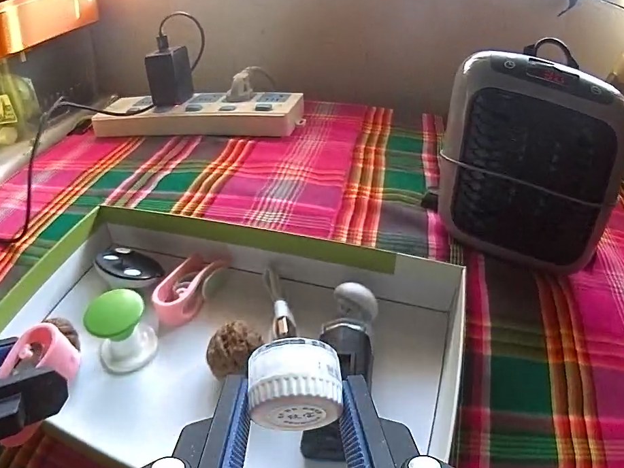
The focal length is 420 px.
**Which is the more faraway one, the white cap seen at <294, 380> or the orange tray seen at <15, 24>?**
The orange tray

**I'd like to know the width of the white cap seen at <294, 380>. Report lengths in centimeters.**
2.5 centimeters

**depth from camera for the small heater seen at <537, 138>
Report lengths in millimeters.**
196 millimeters

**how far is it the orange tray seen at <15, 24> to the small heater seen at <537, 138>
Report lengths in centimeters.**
58.1 centimeters

